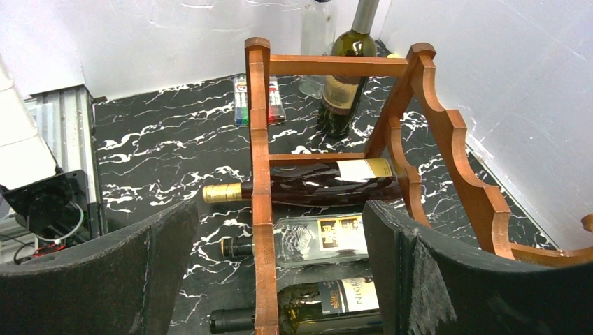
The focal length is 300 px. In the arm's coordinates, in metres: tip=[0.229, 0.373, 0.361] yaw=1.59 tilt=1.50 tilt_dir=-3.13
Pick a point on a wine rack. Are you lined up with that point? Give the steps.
Wine rack: pixel (412, 69)
Going straight down, the gripper lands at: (275, 272)
Error right in the image ≈ 0.169 m
Error up in the image ≈ 0.255 m
Image right, in the arm's axes = (cos(yaw), sin(yaw)) = (cos(1.59), sin(1.59)) = (-0.019, 1.000)
Image up, in the arm's axes = (-sin(yaw), cos(yaw)) = (-1.000, -0.019)
Move = error right × image right + error up × image up = 0.169 × (-0.019, 1.000) + 0.255 × (-1.000, -0.019) = (-0.258, 0.164) m
Goal = tip + move = (0.229, 0.373) + (-0.258, 0.164) = (-0.029, 0.537) m
Distance to move = √((-0.258)² + 0.164²) = 0.306 m
Lined up (within 0.02 m)? 0.306 ≥ 0.02, so no
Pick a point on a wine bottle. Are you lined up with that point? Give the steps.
Wine bottle: pixel (330, 307)
Going straight down, the gripper lands at: (275, 272)
Error right in the image ≈ 0.072 m
Error up in the image ≈ 0.008 m, after correcting for the viewing angle (in raw pixels, the point is below the landing spot)
Image right, in the arm's axes = (cos(yaw), sin(yaw)) = (cos(1.59), sin(1.59)) = (-0.019, 1.000)
Image up, in the arm's axes = (-sin(yaw), cos(yaw)) = (-1.000, -0.019)
Move = error right × image right + error up × image up = 0.072 × (-0.019, 1.000) + 0.008 × (-1.000, -0.019) = (-0.009, 0.072) m
Goal = tip + move = (0.229, 0.373) + (-0.009, 0.072) = (0.220, 0.445) m
Distance to move = √((-0.009)² + 0.072²) = 0.073 m
Lined up (within 0.02 m)? 0.073 ≥ 0.02, so no
